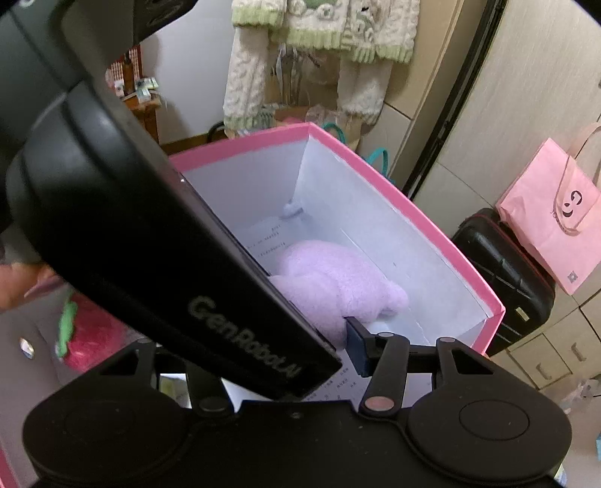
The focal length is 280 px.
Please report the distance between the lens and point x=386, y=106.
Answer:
90.3 centimeters.
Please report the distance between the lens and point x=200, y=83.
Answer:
106.0 centimeters.
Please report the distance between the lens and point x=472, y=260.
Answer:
60.4 centimeters.
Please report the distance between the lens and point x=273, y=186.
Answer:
24.7 centimeters.
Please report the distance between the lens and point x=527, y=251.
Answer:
54.3 centimeters.
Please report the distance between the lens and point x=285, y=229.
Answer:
27.7 centimeters.
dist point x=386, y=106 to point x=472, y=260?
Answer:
66.1 centimeters.
